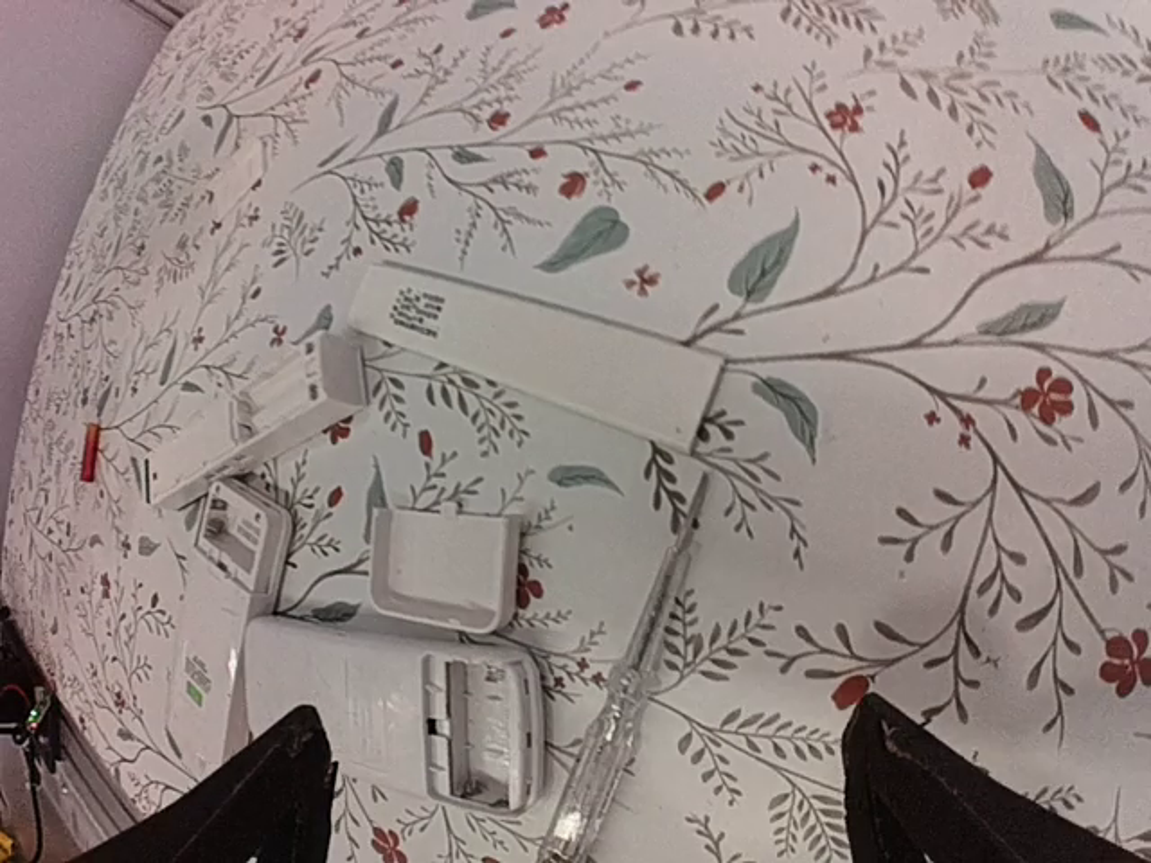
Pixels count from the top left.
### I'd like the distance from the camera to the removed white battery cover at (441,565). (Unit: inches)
approximately 7.7 in

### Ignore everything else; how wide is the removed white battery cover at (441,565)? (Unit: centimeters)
approximately 3.9 cm

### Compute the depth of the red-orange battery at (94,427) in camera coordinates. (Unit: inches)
approximately 13.7 in

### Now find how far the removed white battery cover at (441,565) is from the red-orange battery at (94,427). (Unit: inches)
approximately 13.5 in

